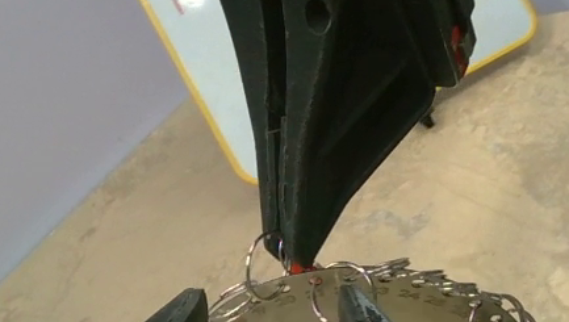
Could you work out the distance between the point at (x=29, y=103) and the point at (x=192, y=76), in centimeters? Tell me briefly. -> approx 28.6 centimetres
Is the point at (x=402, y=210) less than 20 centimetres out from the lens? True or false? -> False.
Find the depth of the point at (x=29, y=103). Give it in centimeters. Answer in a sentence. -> It's roughly 71.5 centimetres from the lens.
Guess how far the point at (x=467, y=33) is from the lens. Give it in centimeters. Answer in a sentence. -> Its depth is about 19.3 centimetres.
